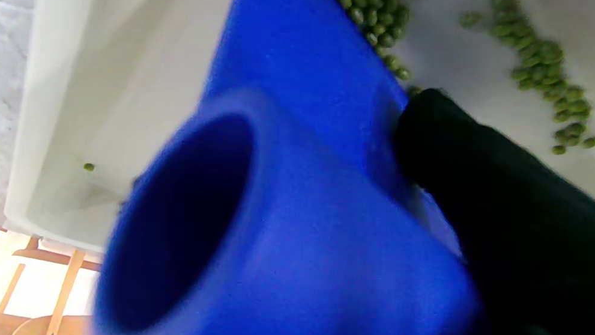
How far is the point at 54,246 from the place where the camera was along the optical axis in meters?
0.41

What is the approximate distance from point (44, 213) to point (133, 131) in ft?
0.32

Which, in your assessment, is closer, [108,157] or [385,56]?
[385,56]

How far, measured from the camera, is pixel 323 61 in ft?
0.25

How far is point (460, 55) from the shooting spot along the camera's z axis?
4.59 inches

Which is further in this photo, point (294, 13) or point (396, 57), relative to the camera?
point (396, 57)

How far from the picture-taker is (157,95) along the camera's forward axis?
15.5 cm

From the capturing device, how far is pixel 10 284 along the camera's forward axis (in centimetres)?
37.4

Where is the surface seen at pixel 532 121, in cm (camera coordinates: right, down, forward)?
(10.5, -2.1, 14.0)

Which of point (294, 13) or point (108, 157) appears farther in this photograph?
point (108, 157)

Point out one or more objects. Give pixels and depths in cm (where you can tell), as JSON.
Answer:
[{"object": "scraper", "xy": [295, 186]}, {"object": "tray floor", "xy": [132, 71], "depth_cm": 14.3}]

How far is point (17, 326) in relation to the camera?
357mm

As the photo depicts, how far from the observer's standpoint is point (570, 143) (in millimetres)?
149

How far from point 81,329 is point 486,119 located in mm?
459

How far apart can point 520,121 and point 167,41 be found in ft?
0.51

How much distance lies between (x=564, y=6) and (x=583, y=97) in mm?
49

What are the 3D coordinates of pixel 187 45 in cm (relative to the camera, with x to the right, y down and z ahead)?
(-4.3, -4.7, 12.7)

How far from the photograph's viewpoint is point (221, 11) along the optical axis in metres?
0.11
